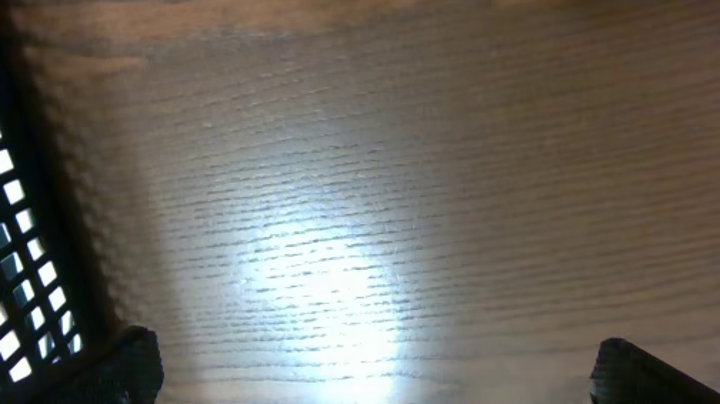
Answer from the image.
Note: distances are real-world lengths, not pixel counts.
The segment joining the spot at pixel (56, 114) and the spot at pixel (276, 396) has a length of 170 mm.
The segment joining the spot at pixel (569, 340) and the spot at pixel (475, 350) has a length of 46 mm.
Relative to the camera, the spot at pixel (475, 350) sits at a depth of 229 mm.
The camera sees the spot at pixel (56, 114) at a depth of 198 mm.
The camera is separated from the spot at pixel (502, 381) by 235 mm.
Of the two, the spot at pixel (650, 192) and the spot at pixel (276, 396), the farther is the spot at pixel (276, 396).
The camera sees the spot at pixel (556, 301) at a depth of 217 mm.
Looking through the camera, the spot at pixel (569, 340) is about 224 mm away.
